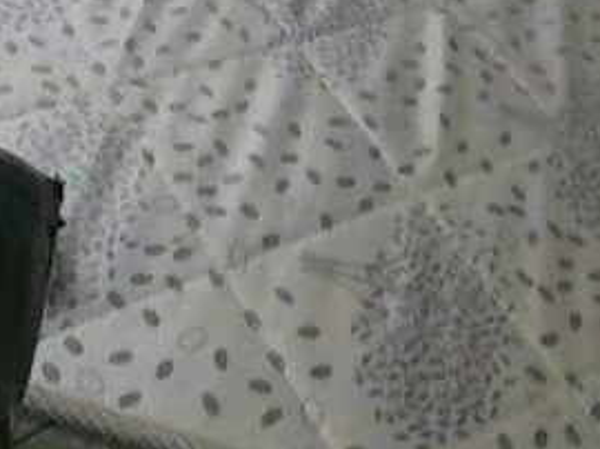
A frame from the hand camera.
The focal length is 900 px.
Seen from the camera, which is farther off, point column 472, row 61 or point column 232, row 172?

point column 472, row 61

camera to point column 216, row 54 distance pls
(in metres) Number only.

0.432

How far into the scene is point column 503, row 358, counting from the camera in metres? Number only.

0.372

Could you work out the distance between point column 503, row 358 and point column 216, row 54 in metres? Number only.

0.191

